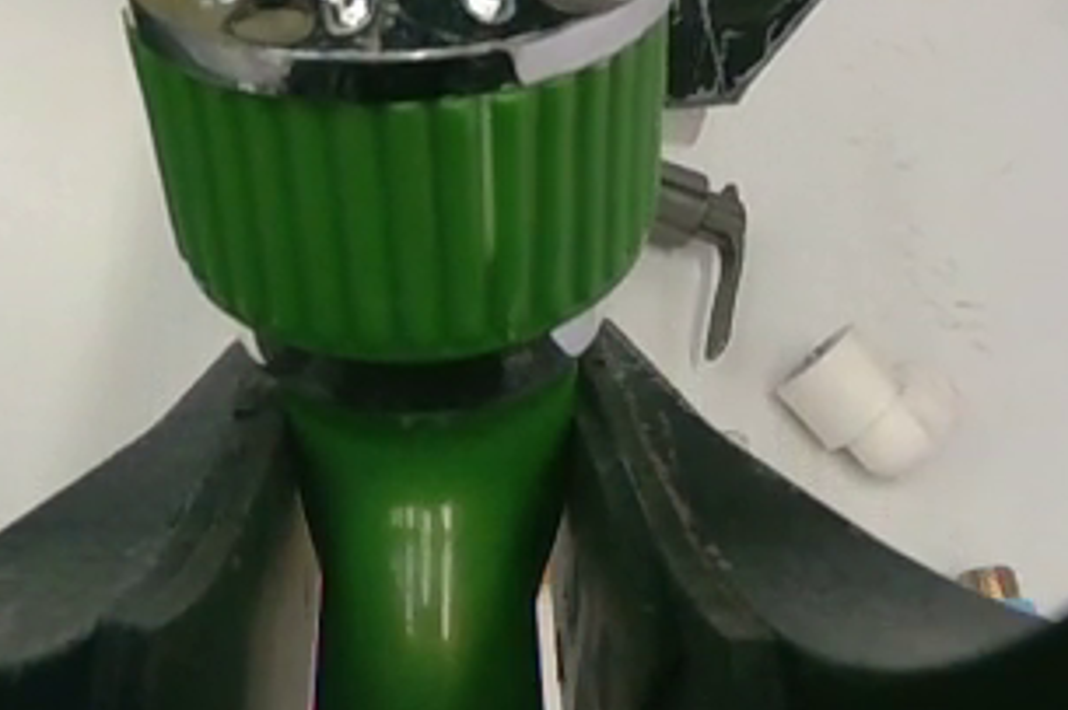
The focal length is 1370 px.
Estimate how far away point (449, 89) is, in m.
0.083
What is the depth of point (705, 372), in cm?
49.6
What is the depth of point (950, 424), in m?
0.497
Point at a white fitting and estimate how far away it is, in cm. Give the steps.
Position in the image: (877, 414)
Edge pixels: (802, 365), (940, 442)
Size in the image = sqrt((940 - 802)^2 + (442 - 365)^2) = 158 px
Real size: about 5.7 cm
Distance = focal length * real size / size in the image = 1370 * 5.7 / 158 = 49.4 cm
